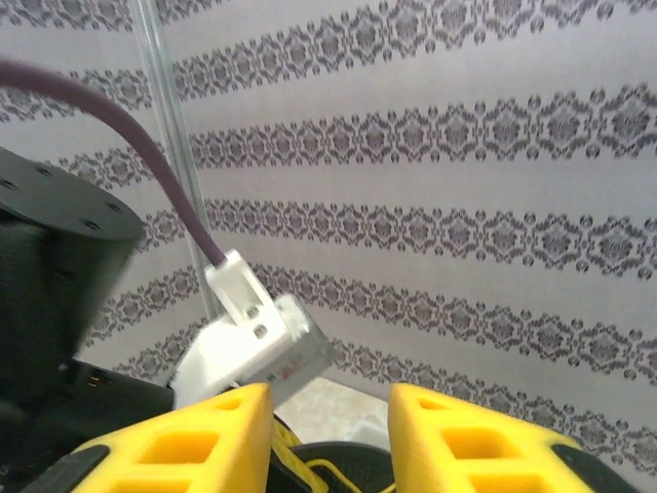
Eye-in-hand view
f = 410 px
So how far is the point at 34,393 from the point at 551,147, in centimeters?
50.3 cm

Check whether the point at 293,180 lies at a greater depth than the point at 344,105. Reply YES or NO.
YES

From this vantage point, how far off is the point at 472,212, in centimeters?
53.4 cm

